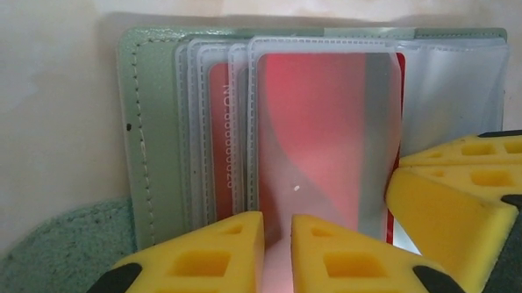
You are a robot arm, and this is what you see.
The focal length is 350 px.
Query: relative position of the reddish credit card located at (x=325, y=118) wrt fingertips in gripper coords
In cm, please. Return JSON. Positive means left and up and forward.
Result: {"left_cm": -1.3, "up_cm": 2.5, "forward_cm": 1.8}
